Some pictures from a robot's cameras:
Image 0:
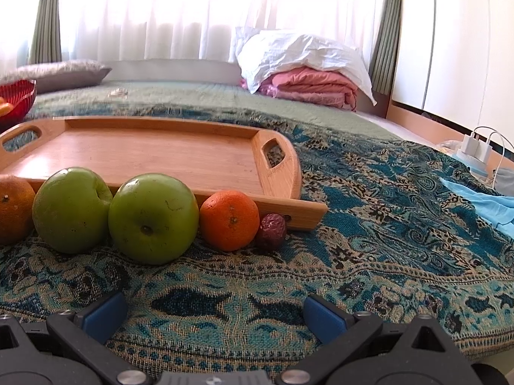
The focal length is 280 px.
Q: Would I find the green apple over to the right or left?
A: Left.
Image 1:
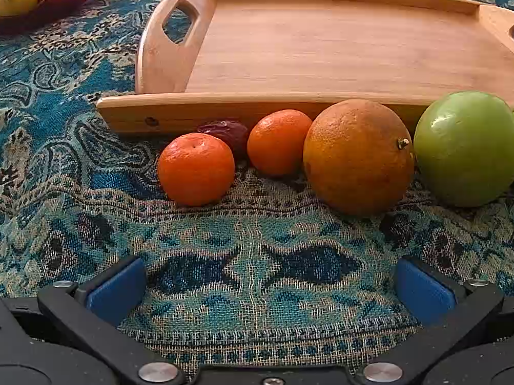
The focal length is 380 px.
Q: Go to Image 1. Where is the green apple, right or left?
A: Right.
